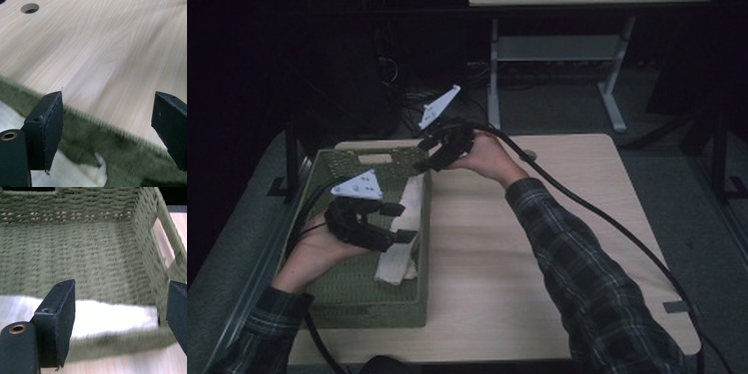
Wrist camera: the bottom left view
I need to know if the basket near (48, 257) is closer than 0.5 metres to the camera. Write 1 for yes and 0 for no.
1

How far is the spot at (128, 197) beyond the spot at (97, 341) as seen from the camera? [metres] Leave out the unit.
0.175

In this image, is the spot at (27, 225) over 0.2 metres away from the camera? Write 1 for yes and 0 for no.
1

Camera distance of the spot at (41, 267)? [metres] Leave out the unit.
0.317

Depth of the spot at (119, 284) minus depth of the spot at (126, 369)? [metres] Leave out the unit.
0.058

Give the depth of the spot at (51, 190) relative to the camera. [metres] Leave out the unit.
0.321

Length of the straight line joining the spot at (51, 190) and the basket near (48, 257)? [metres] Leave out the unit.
0.112

